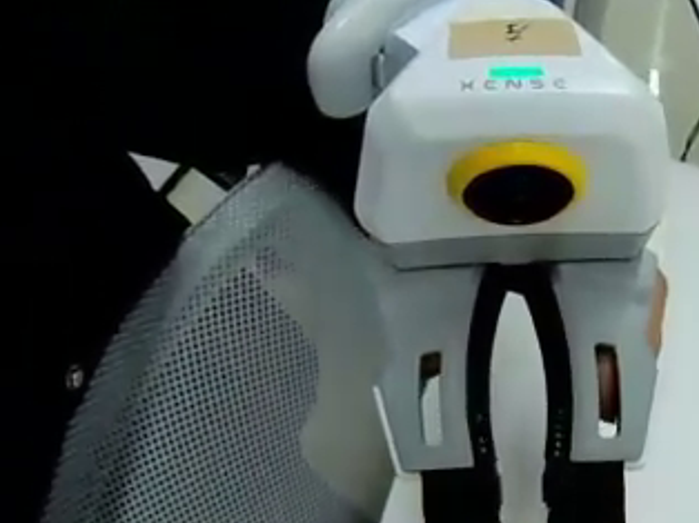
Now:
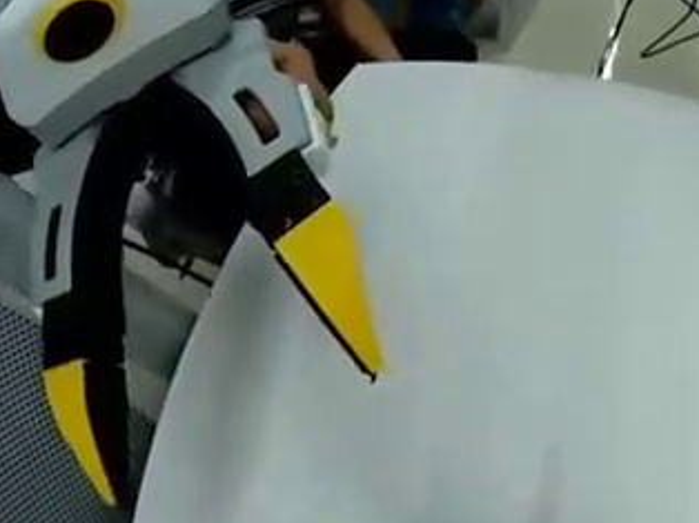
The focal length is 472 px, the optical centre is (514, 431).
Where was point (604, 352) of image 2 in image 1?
out of view
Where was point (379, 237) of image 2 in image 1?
hidden
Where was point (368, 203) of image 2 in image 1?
hidden
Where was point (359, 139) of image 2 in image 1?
hidden
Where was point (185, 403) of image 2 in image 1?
hidden
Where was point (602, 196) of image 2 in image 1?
out of view
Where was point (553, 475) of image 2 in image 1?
out of view
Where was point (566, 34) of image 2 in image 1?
hidden
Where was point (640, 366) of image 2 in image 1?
out of view
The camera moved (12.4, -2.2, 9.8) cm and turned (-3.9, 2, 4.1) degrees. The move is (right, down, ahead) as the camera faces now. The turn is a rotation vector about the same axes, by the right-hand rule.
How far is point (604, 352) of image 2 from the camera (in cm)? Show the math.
In image 1: out of view, so can't triangulate
Depth by eye: about 22.5 cm
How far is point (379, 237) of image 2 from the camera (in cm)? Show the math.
In image 1: hidden, so can't triangulate
Depth by eye: about 24.3 cm
